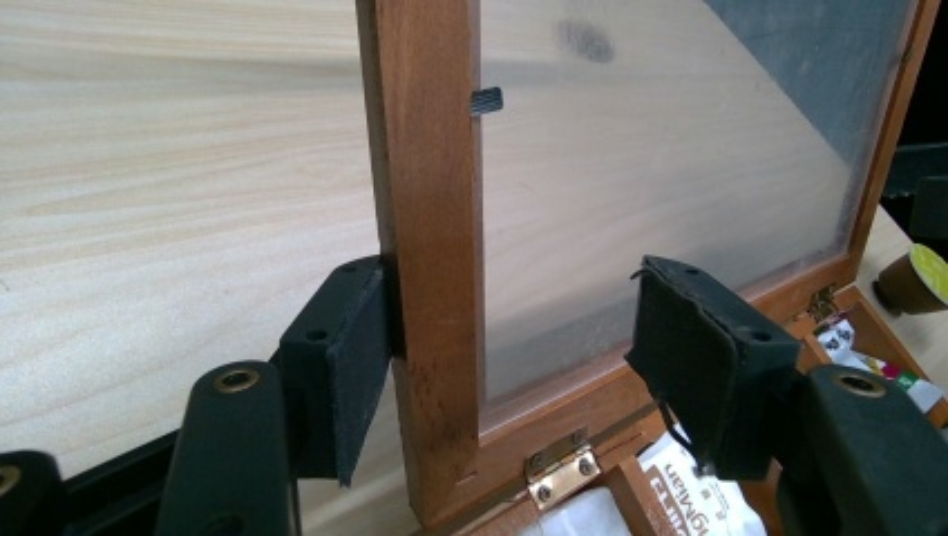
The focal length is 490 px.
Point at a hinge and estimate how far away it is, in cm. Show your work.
Position in the image: (557, 472)
Opposite edges: (548, 447), (573, 491)
Size in pixels = sqrt((573 - 548)**2 + (491 - 447)**2) = 51 px
Real size ~ 1.4 cm
Depth = focal length * real size / size in pixels = 490 * 1.4 / 51 = 13.5 cm
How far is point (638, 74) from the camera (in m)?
0.120
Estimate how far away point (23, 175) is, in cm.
16.7
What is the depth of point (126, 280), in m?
0.164
